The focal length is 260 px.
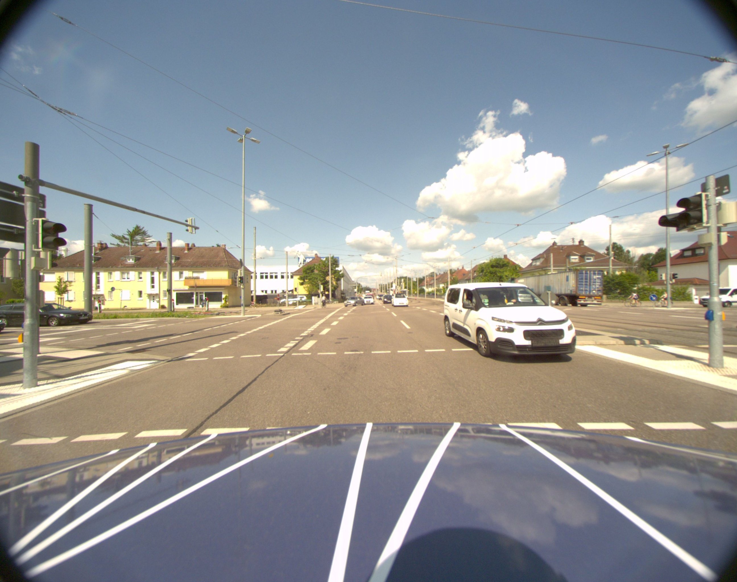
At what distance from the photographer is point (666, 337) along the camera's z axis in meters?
8.54

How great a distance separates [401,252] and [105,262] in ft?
154

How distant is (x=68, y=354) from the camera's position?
28.1 ft

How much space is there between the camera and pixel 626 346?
6.60 meters

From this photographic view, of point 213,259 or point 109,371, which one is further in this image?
point 213,259

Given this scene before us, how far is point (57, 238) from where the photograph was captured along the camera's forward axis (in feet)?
15.9

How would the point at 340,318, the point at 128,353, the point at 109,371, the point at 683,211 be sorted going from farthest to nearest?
the point at 340,318 > the point at 128,353 > the point at 109,371 > the point at 683,211

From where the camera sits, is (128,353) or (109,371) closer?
(109,371)

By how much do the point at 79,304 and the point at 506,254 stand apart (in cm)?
8773

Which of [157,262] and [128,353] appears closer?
[128,353]

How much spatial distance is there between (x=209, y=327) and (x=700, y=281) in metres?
63.6

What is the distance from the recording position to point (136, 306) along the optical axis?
39557 mm

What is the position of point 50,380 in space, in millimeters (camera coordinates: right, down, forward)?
(-6979, 1901, 5649)

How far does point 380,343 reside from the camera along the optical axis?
28.6ft

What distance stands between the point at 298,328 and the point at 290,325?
1.85 metres

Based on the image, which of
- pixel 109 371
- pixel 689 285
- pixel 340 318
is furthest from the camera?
pixel 689 285

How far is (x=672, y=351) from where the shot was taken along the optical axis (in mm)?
6491

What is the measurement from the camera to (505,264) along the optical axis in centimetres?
6123

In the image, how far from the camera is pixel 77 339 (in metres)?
11.5

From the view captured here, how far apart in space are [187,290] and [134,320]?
24149 mm

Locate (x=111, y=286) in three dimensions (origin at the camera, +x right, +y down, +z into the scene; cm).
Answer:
(-3932, -113, 3942)

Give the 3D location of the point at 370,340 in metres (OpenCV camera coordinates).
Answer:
(0.04, 1.66, 9.28)

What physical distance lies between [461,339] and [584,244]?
60093mm
